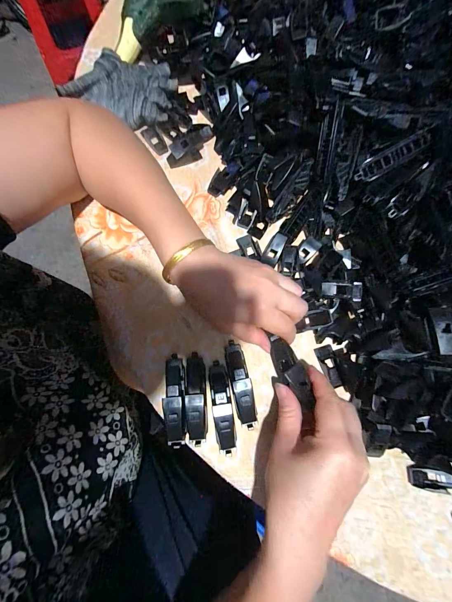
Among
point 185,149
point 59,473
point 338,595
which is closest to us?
point 59,473

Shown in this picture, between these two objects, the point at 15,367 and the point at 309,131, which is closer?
the point at 15,367

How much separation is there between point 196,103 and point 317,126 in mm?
165

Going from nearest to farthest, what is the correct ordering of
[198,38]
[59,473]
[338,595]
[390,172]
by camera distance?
[59,473] < [390,172] < [198,38] < [338,595]

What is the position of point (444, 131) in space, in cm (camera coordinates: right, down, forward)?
(21.7, -16.9, 25.6)

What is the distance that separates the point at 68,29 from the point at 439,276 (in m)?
1.655

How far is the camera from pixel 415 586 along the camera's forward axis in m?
0.223

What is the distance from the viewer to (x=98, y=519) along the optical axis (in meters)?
0.284

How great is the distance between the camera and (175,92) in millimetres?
323

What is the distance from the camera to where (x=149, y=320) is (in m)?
0.273

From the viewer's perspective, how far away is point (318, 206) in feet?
0.948

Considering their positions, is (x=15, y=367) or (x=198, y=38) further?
(x=198, y=38)

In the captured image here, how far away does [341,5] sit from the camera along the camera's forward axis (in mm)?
279

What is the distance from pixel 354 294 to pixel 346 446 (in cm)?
14.3

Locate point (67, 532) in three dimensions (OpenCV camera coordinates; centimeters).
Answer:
(-13.5, 19.8, 22.0)

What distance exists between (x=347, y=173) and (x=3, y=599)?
0.440 metres

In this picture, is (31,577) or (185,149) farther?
(185,149)

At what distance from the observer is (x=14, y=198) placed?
209mm

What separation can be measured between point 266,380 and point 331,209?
202 millimetres

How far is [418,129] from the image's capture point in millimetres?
260

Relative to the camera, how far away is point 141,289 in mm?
280

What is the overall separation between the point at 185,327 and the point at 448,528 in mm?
306

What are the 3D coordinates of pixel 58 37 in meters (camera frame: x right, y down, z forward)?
(-0.727, -1.144, 1.118)
